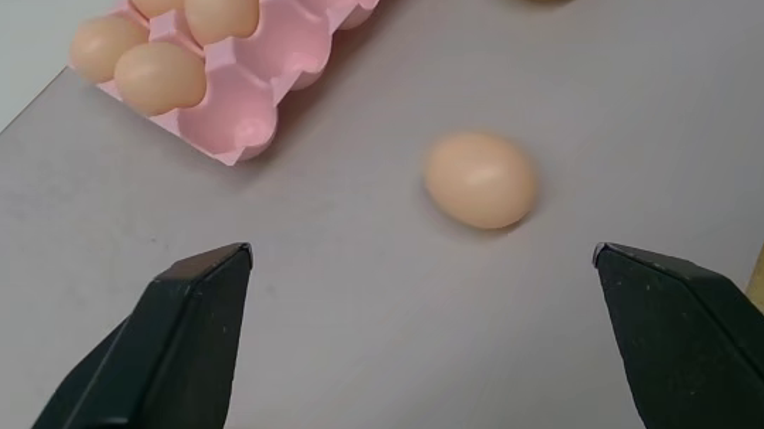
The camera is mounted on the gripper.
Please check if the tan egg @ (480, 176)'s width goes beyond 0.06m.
No.
